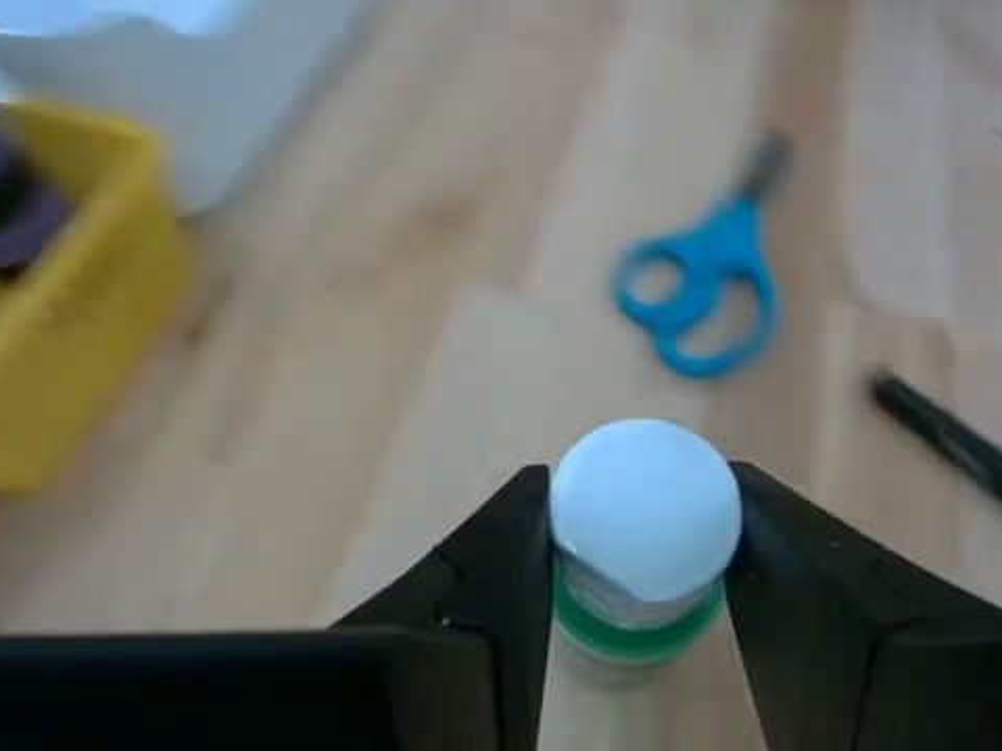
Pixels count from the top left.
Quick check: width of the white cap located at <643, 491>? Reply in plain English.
Roughly 0.026 m.
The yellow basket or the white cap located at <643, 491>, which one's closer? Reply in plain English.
The white cap, I think.
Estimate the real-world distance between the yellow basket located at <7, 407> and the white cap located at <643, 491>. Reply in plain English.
My estimate is 0.174 m.
